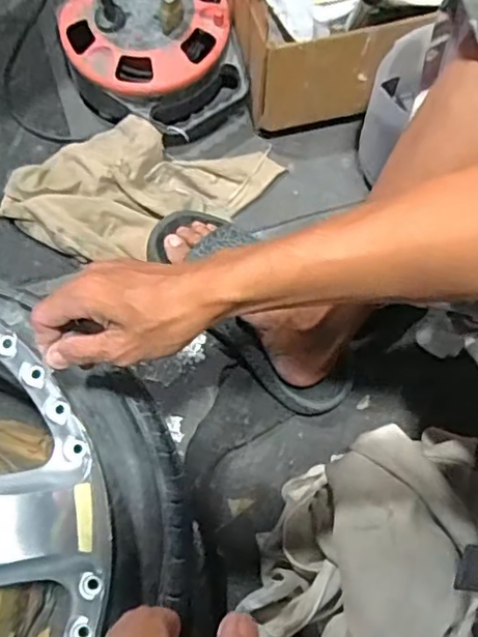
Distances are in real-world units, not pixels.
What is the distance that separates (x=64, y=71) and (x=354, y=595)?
74.1 cm

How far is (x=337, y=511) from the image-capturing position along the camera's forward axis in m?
0.562

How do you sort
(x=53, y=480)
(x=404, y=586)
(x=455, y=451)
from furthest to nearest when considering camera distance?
1. (x=455, y=451)
2. (x=404, y=586)
3. (x=53, y=480)

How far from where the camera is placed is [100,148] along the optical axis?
29.93 inches

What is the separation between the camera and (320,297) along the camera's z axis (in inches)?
15.93

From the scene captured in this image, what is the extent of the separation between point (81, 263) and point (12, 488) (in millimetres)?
396

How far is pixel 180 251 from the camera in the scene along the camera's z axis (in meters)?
0.698

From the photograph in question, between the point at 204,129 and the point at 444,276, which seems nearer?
the point at 444,276

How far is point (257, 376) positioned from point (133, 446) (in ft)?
0.715

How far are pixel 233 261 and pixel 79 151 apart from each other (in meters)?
0.419

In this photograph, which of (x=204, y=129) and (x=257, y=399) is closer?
(x=257, y=399)

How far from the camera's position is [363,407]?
2.335 ft

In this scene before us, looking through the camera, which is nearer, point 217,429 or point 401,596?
point 401,596

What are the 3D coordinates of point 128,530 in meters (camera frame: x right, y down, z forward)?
(-0.092, 0.176, 0.495)

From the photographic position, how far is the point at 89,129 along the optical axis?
0.836m

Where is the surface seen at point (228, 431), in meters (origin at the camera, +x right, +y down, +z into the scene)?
(-0.012, 0.126, 0.681)

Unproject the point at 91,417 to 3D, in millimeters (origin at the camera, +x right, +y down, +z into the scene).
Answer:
(-127, 86, 524)

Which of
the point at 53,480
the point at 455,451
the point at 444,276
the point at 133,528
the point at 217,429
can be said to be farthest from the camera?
the point at 217,429

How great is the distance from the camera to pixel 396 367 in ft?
2.379

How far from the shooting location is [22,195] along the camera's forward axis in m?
0.745

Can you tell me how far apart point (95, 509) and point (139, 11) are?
24.07 inches

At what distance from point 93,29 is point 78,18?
0.100 feet

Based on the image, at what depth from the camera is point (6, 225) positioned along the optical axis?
0.768 meters
